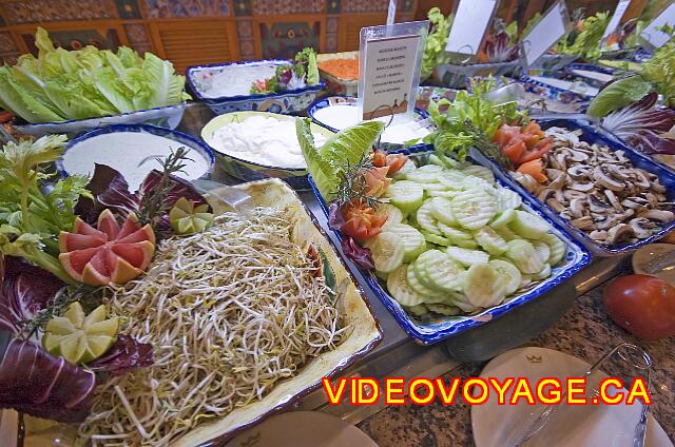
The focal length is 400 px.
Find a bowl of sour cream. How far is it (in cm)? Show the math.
Pixel: (134, 152)
Endpoints: (64, 152), (212, 154)
Span in the image = √((212 - 64)² + (154 - 152)²) = 148 px
Physical span ≈ 25.3 cm
Depth = focal length × physical span / span in the image = 400 × 25.3 / 148 = 68.4 cm
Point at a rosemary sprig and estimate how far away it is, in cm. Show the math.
Pixel: (59, 307)
Endpoints: (21, 330), (91, 288)
Span in the image = √((91 - 21)² + (330 - 288)²) = 82 px
Physical span ≈ 8.2 cm
Depth = focal length × physical span / span in the image = 400 × 8.2 / 82 = 40.0 cm
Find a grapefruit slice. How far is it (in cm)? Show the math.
Pixel: (107, 250)
Endpoints: (59, 259), (154, 240)
Span in the image = √((154 - 59)² + (259 - 240)²) = 97 px
Physical span ≈ 10.7 cm
Depth = focal length × physical span / span in the image = 400 × 10.7 / 97 = 44.1 cm
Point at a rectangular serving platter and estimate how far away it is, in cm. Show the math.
Pixel: (484, 316)
Endpoints: (377, 295), (590, 261)
Span in the image = √((590 - 377)² + (295 - 261)²) = 216 px
Physical span ≈ 26.2 cm
Depth = focal length × physical span / span in the image = 400 × 26.2 / 216 = 48.5 cm
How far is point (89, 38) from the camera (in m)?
0.984
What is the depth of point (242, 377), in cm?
41.2
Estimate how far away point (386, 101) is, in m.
0.718
